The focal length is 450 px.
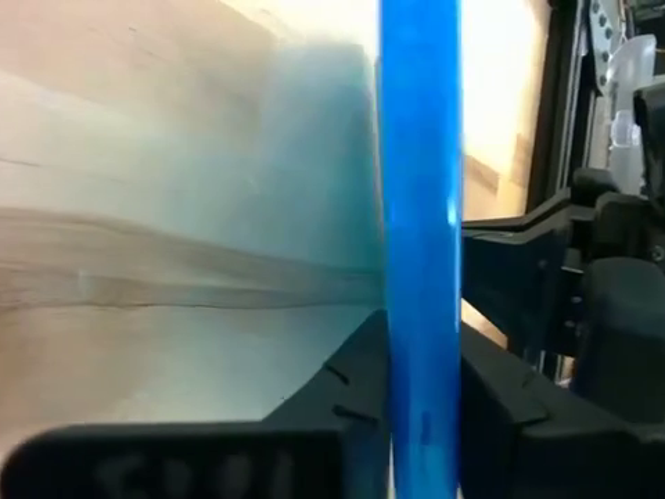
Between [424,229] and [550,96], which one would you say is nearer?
[424,229]

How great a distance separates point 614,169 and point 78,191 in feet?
1.17

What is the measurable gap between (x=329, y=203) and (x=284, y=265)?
32 millimetres

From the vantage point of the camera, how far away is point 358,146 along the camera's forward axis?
0.19 m

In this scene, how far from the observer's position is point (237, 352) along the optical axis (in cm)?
15.7

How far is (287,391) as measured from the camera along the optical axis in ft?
0.57

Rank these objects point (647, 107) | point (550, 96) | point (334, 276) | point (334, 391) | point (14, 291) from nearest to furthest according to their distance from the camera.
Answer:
point (334, 391) < point (14, 291) < point (647, 107) < point (334, 276) < point (550, 96)

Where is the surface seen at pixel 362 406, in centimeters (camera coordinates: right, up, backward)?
(0.4, -2.2, -6.2)

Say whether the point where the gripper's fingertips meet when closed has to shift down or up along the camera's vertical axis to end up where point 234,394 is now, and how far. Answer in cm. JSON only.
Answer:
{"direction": "down", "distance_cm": 3.0}

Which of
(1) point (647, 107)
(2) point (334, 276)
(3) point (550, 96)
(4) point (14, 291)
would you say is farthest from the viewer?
(3) point (550, 96)

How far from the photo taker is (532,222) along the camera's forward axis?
194 mm

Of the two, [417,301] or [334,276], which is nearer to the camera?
[417,301]

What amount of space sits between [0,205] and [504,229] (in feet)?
0.58

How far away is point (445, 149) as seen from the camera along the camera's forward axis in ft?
0.23

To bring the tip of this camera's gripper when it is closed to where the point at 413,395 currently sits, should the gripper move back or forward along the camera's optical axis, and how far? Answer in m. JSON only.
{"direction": "back", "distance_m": 0.030}

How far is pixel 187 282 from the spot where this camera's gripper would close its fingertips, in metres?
0.07

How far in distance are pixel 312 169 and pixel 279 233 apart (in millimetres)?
29

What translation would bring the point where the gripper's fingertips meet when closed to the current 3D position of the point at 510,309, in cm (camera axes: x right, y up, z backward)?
(5.3, -0.5, -7.3)

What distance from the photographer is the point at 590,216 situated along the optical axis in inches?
6.87

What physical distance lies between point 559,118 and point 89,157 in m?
0.30

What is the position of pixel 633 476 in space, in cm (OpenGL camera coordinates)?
(2.5, -1.9, -3.5)

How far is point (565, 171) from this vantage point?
0.31m

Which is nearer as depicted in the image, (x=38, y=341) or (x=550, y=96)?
(x=38, y=341)

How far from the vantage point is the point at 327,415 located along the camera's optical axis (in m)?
0.06

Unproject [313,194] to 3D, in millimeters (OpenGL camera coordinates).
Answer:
(-7, 21, -176)

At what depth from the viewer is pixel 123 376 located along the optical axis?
0.13 m

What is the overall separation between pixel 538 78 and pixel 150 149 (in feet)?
0.95
